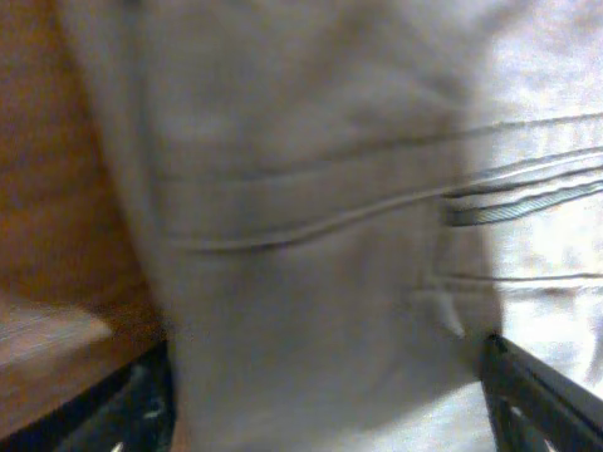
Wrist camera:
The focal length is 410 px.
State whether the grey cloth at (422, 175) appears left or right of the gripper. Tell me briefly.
right
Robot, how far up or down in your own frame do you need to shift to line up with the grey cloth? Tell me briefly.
4.1 cm up in the wrist view.
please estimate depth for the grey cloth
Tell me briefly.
Approximately 9.7 cm.
